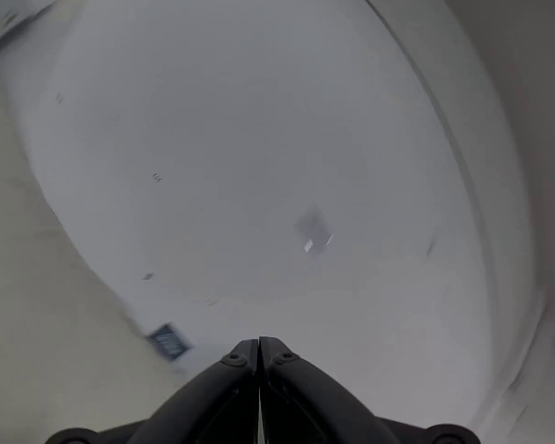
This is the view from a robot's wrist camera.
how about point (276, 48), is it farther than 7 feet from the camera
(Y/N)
N.

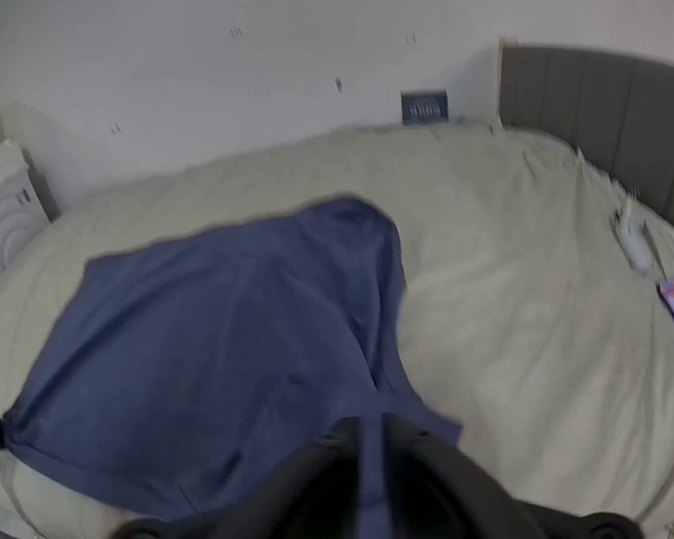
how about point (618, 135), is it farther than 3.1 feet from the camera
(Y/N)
N.

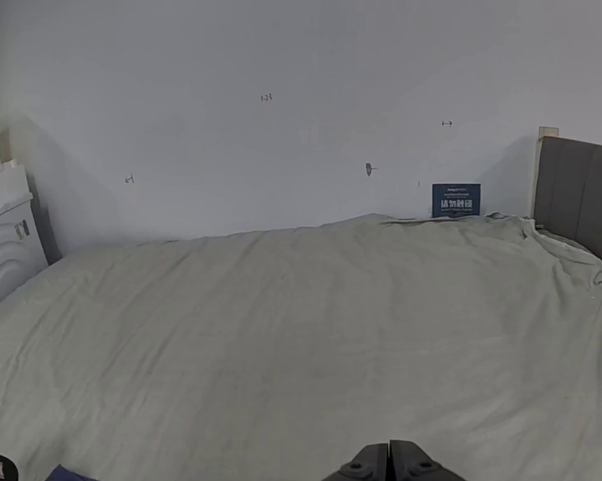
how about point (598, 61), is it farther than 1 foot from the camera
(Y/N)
Y.

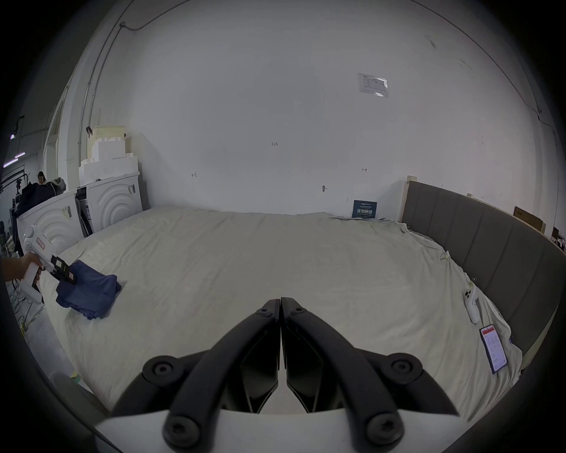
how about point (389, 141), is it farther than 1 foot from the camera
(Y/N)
Y.

